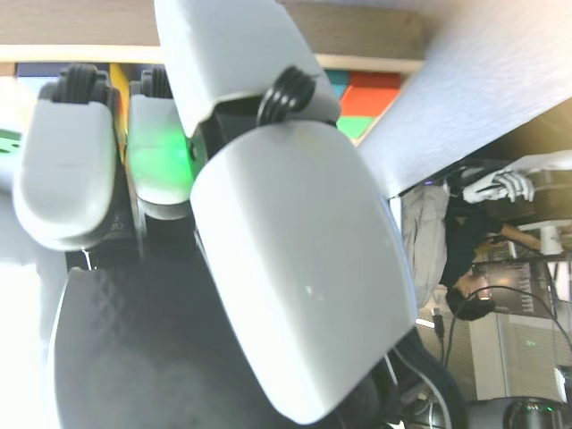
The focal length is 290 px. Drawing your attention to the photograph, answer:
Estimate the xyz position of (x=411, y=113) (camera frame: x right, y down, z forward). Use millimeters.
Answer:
(117, -111, 265)

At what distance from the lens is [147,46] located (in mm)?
130

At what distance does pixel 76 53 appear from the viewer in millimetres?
128

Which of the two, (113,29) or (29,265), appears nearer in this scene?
(113,29)

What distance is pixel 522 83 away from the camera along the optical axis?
22.1 centimetres

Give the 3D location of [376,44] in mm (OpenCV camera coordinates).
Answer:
(47, -98, 147)

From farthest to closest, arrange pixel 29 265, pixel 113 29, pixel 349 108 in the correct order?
pixel 29 265 → pixel 349 108 → pixel 113 29

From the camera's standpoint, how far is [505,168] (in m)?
0.992

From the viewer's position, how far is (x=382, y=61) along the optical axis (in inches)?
5.85

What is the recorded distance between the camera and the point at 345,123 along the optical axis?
0.661ft

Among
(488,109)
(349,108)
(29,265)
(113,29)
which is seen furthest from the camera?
(29,265)

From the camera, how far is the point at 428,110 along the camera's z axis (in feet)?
0.856

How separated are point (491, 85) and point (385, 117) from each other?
87 millimetres

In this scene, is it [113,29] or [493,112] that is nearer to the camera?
[113,29]

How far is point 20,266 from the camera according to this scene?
15.85 inches

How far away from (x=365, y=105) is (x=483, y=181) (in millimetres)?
1138

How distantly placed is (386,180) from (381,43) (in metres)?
0.353

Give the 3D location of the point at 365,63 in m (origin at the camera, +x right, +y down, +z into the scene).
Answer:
(0.042, -0.090, 0.151)

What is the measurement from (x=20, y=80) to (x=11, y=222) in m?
0.387

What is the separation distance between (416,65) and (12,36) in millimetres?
200

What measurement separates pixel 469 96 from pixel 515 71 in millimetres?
38

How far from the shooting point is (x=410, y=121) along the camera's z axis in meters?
0.279

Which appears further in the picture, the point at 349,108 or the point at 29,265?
the point at 29,265
